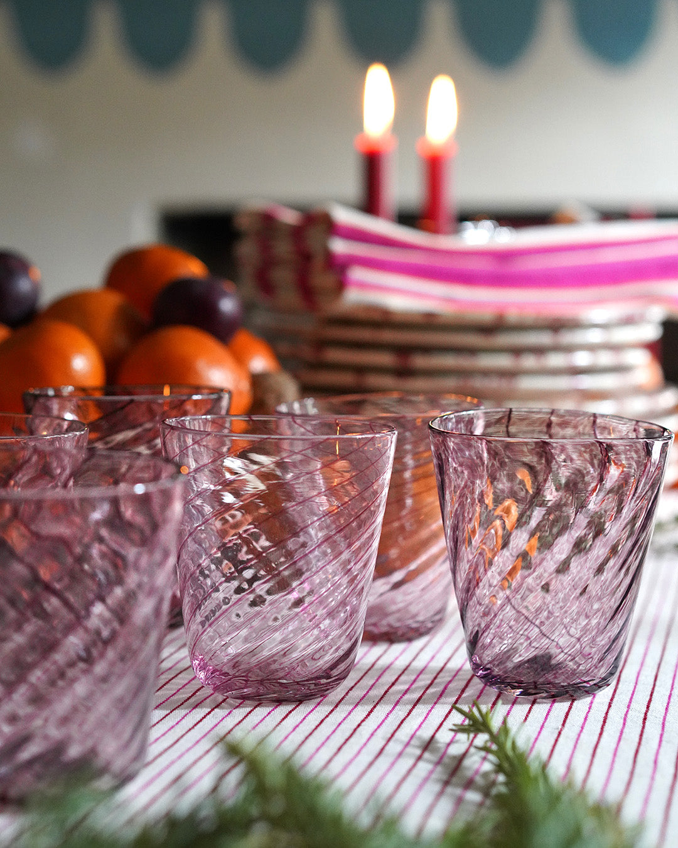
How about the handblown glass tumbler at (547, 541), does it exceed 10 cm across? True or false?
false

Planning a pinch grasp: is the lit candle at (439, 157) narrower than the 4 cm finger gap? True or false?
true

Estimate the distance that separates the dark purple plum at (200, 305) and the lit candle at (439, 157).
approx. 30.3 cm

Which of the two, the dark purple plum at (200, 305) or the handblown glass tumbler at (547, 541), is bigger when measured along its longest axis?
the handblown glass tumbler

